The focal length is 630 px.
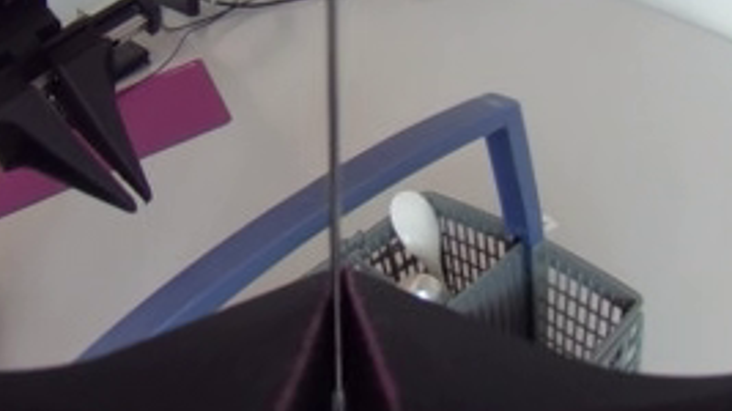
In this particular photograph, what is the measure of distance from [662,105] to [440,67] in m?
0.276

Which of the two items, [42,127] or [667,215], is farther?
[667,215]

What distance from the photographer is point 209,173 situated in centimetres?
65.7

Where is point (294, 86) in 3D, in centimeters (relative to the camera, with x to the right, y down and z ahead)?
(-9.2, -15.2, 78.6)

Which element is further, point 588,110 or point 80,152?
point 588,110

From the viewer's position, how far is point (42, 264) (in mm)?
586

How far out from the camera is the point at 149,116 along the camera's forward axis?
0.807 meters

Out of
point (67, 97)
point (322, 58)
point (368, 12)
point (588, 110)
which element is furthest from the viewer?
point (368, 12)

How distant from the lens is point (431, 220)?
0.355m

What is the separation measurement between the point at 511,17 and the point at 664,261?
49.1 cm

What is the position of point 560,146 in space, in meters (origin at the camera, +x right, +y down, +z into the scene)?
(0.183, -0.052, 0.566)

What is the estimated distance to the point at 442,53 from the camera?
772 millimetres

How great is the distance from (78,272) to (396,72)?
438 mm

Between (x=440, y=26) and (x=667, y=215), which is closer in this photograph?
(x=667, y=215)

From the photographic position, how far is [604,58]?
0.673m

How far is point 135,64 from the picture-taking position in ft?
3.098

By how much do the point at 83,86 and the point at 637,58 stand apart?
1.966ft

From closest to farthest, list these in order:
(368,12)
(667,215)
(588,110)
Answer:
(667,215) < (588,110) < (368,12)

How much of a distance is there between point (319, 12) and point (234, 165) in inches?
16.82

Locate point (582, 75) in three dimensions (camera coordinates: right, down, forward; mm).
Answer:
(242, -140, 655)

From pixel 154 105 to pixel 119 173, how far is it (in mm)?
591

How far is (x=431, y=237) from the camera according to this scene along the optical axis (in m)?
0.351

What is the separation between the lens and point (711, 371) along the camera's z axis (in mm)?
345
